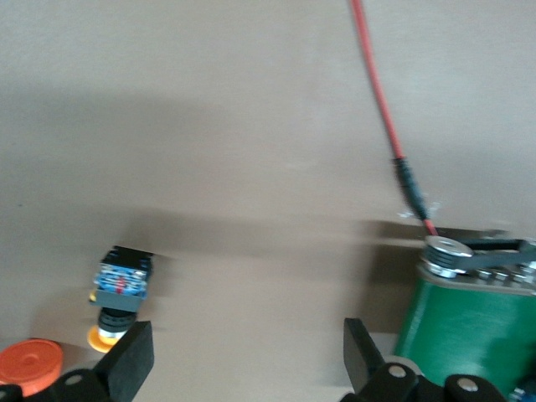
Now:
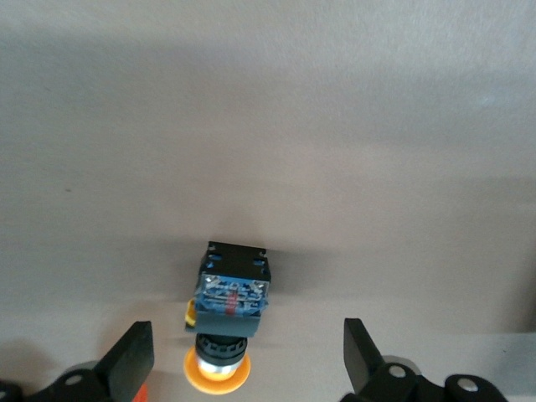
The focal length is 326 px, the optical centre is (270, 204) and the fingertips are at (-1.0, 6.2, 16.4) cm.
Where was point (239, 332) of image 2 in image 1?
[124, 307]
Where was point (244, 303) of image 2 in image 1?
[128, 285]
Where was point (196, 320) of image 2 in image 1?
[96, 296]
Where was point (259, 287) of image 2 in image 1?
[138, 275]
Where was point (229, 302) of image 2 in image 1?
[117, 284]
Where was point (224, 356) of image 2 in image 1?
[115, 325]
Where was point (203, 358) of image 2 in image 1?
[100, 325]
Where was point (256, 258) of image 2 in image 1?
[143, 257]
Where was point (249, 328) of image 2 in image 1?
[131, 304]
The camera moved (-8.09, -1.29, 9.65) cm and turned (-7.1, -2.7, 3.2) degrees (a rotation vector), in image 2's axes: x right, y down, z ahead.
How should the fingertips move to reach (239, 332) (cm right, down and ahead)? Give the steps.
In image 1: (124, 307)
Lens distortion: small
With the camera's turn undone = (124, 307) rotated by (7.1, 2.7, -3.2) degrees = (151, 270)
Disparity in x = 151 − 239 = -88 px
Pixels from centre = 151 − 270 = -119 px
Depth = (focal length × move right − pixels from centre × move ahead) / disparity = (326 × (-8.09) − (-119) × 9.65) / (-88) = (-2637.34 − (-1148.35)) / (-88) = -1488.99 / (-88) = 16.9 cm
Right of the camera = (x − centre x) × depth / focal length = (239 − 270) × 16.9 / 326 = -1.6 cm
Down from the camera = (y − centre y) × depth / focal length = (332 − 204) × 16.9 / 326 = 6.6 cm
Offset = (right, down, depth) − fingertips = (-1.6, 6.6, 16.9) − (-1.0, 6.2, 16.4) = (-0.6, 0.4, 0.5) cm
Would the fingertips close on that exact spot? yes
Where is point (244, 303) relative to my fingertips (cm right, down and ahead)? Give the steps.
In image 1: (128, 285)
Lens distortion: small
With the camera's turn undone = (128, 285) rotated by (7.1, 2.7, -3.2) degrees = (152, 249)
Disparity in x = 152 − 244 = -92 px
Pixels from centre = 152 − 270 = -118 px
Depth = (focal length × move right − pixels from centre × move ahead) / disparity = (326 × (-8.09) − (-118) × 9.65) / (-92) = (-2637.34 − (-1138.7)) / (-92) = -1498.64 / (-92) = 16.3 cm
Right of the camera = (x − centre x) × depth / focal length = (244 − 270) × 16.3 / 326 = -1.3 cm
Down from the camera = (y − centre y) × depth / focal length = (303 − 204) × 16.3 / 326 = 5.0 cm
Offset = (right, down, depth) − fingertips = (-1.3, 5.0, 16.3) − (-1.0, 6.2, 16.4) = (-0.3, -1.2, -0.1) cm
Would the fingertips close on that exact spot? maybe
